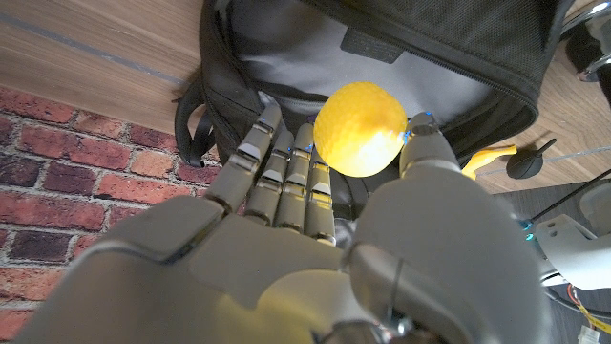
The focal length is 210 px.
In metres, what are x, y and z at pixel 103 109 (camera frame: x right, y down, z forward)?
(-0.478, -0.149, 0.492)

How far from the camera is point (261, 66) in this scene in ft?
0.756

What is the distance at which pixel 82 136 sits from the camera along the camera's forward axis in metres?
0.507

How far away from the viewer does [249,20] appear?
178mm

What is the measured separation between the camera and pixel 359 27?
13.4 centimetres

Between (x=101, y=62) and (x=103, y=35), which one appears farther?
(x=101, y=62)

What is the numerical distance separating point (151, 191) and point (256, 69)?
0.495 m

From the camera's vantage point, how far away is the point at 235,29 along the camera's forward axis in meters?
0.185

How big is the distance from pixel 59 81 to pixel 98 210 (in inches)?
10.25

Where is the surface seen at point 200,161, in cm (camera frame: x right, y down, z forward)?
(-22.7, -3.5, 44.0)

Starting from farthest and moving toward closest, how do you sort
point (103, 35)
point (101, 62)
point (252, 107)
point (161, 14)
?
point (101, 62) → point (103, 35) → point (161, 14) → point (252, 107)

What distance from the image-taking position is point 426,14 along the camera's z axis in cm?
13.6

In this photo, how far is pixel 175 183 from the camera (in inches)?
22.73

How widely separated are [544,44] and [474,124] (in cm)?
11.6

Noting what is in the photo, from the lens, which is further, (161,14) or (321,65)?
(161,14)

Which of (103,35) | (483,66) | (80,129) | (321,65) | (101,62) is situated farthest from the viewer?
(80,129)

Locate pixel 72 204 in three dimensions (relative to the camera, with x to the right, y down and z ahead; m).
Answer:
(-0.543, 0.055, 0.485)

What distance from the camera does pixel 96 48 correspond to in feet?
1.056

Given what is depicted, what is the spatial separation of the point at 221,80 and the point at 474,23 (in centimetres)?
19.7

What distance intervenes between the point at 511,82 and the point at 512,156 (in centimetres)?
45.8

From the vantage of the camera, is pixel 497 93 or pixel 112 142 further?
pixel 112 142

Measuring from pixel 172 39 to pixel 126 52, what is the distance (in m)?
0.092

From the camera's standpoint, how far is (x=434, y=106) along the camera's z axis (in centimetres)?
24.9
